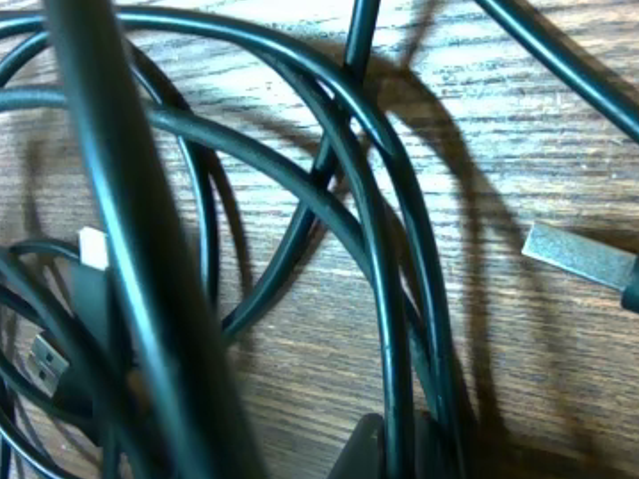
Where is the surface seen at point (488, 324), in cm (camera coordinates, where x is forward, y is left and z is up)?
(8.4, -2.5, -1.3)

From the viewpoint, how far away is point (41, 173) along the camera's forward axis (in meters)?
0.15

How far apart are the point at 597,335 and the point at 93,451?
5.31 inches

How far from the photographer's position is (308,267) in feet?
0.34

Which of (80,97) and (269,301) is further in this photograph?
(269,301)

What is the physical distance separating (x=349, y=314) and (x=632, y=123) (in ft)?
0.18

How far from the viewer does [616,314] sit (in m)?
0.07

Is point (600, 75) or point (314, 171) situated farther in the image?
point (314, 171)

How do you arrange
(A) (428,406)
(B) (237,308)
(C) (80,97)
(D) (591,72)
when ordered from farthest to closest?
(B) (237,308) > (A) (428,406) > (D) (591,72) > (C) (80,97)

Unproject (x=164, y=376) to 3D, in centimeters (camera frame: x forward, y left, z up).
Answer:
(4.0, 1.0, -0.9)

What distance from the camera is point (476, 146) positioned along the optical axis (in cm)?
8.0

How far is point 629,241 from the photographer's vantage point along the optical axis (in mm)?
70

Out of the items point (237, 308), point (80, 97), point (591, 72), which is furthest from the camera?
point (237, 308)

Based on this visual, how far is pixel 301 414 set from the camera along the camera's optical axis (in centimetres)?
11.1

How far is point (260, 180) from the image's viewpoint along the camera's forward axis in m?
0.11

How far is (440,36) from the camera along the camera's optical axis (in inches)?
3.17

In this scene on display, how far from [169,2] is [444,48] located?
58mm

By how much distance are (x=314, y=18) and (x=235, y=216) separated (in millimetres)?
39

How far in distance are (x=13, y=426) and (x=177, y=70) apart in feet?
0.38

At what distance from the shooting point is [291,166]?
0.09 m

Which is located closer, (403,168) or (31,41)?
(403,168)

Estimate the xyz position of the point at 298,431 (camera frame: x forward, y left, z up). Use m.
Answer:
(0.113, 0.004, -0.037)
